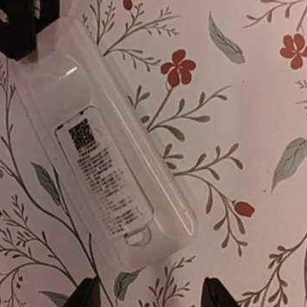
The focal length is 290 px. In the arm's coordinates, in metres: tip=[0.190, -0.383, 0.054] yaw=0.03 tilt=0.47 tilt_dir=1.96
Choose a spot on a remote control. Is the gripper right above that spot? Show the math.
Remote control: at (128, 157)
Going straight down, the gripper lands at: (163, 261)
Offset right in the picture ≈ -0.016 m
Offset up in the picture ≈ 0.046 m
Picture right, in the arm's axes = (cos(yaw), sin(yaw)) = (cos(0.03), sin(0.03)) = (1.000, 0.030)
Picture up, in the arm's axes = (-sin(yaw), cos(yaw)) = (-0.030, 1.000)
Move = offset right × picture right + offset up × picture up = -0.016 × (1.000, 0.030) + 0.046 × (-0.030, 1.000) = (-0.017, 0.046) m
Target = tip + move = (0.190, -0.383) + (-0.017, 0.046) = (0.173, -0.337) m
Length of the move = √((-0.017)² + 0.046²) = 0.049 m
Lined up (within 0.02 m)? 0.049 ≥ 0.02, so no
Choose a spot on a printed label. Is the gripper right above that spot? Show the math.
Printed label: at (106, 186)
Going straight down, the gripper lands at: (163, 261)
Offset right in the picture ≈ -0.024 m
Offset up in the picture ≈ 0.034 m
Picture right, in the arm's axes = (cos(yaw), sin(yaw)) = (cos(0.03), sin(0.03)) = (1.000, 0.030)
Picture up, in the arm's axes = (-sin(yaw), cos(yaw)) = (-0.030, 1.000)
Move = offset right × picture right + offset up × picture up = -0.024 × (1.000, 0.030) + 0.034 × (-0.030, 1.000) = (-0.025, 0.033) m
Target = tip + move = (0.190, -0.383) + (-0.025, 0.033) = (0.165, -0.350) m
Length of the move = √((-0.025)² + 0.033²) = 0.041 m
Lined up (within 0.02 m)? 0.041 ≥ 0.02, so no
